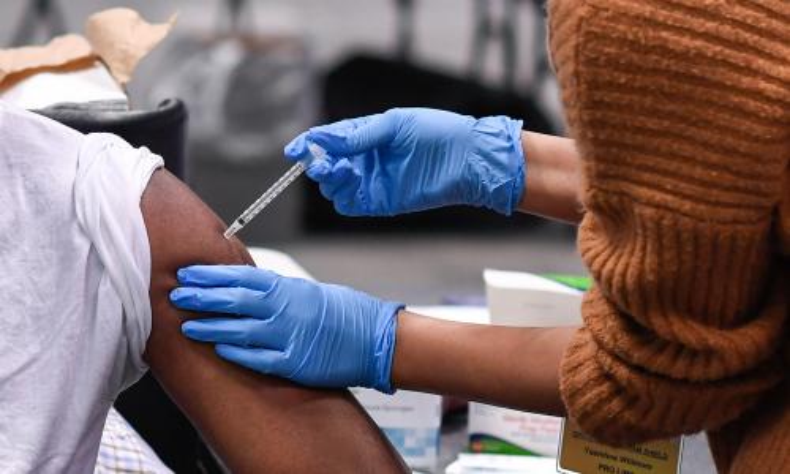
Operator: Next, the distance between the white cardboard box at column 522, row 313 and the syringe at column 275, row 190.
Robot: ~32 centimeters
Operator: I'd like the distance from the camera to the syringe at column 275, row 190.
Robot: ~149 centimeters
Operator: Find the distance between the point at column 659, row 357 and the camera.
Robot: ~125 centimeters
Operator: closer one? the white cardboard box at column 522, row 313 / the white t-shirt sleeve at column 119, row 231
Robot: the white t-shirt sleeve
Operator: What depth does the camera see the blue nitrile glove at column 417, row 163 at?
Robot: ~158 centimeters
